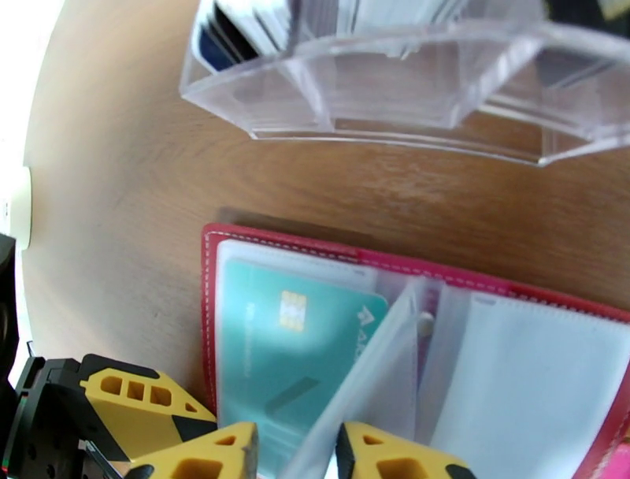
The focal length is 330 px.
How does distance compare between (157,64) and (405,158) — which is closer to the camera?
(405,158)

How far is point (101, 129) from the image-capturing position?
0.552ft

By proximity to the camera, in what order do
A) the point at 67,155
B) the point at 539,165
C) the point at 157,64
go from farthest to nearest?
the point at 67,155 > the point at 157,64 > the point at 539,165

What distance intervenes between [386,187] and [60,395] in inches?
6.01

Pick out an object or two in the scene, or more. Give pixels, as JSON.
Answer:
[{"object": "clear rack", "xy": [377, 110]}, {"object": "floppy clear sleeve", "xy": [369, 369]}]

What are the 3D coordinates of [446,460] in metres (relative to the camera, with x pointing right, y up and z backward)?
(0.032, -0.047, -0.062)

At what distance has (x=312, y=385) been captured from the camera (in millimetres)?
98

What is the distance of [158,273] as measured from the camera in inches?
5.76

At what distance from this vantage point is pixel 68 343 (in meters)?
0.257

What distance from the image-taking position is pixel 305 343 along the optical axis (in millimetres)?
97

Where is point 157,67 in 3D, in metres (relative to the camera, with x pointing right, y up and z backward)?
(-0.080, 0.099, -0.134)

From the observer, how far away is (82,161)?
18.8cm

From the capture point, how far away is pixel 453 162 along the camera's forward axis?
0.078 m

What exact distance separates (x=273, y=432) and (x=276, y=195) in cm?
8.4

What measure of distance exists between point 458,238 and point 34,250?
17.66 inches

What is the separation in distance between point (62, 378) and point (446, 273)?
0.152 meters

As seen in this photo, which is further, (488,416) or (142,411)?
(142,411)

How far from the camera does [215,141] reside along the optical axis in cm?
11.8
